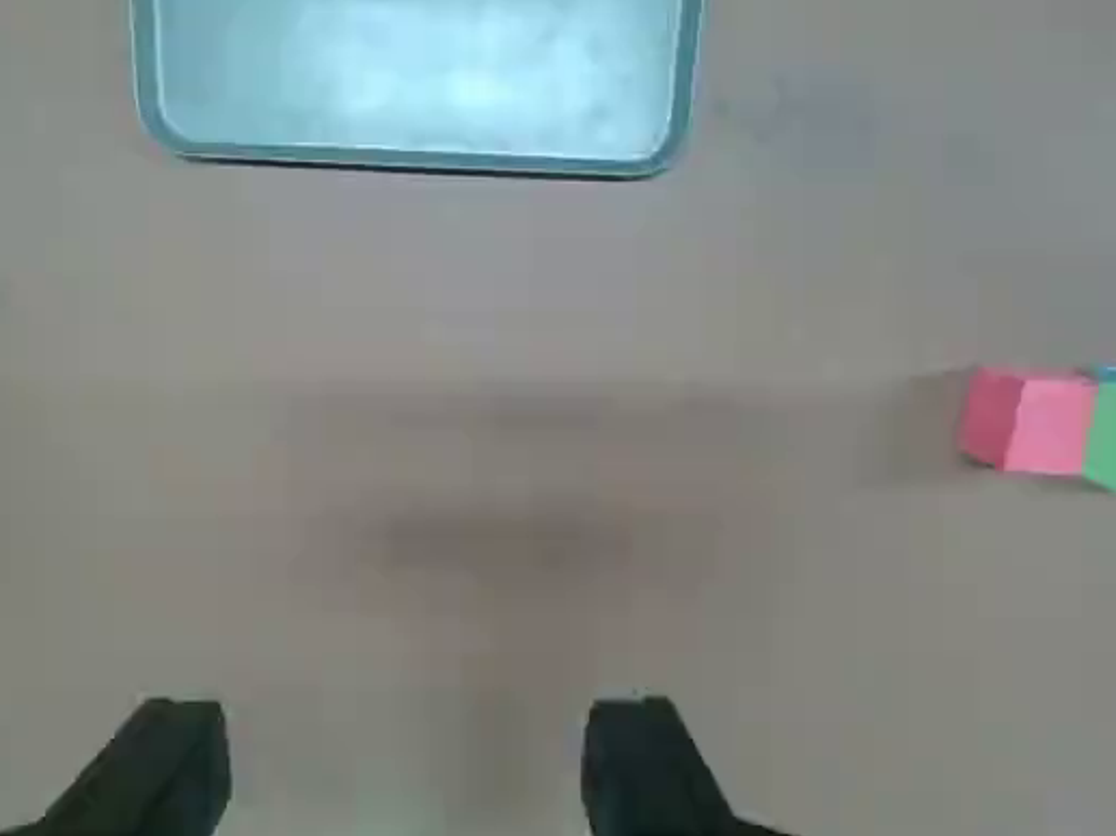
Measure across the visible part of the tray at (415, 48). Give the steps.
True size ≈ 35.5 cm
Opposite edges: (132, 54), (698, 54)
Size in the image = 698 - 132 = 566 px
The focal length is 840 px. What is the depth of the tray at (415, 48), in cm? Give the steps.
Distance from the camera = focal length · true size / size in the image = 840 · 35.5 / 566 = 52.7 cm
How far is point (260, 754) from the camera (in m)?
0.67
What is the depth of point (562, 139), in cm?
53.5
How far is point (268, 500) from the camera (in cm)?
60.7
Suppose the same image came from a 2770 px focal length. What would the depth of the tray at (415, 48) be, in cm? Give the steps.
Distance from the camera = focal length · true size / size in the image = 2770 · 35.5 / 566 = 173.7 cm
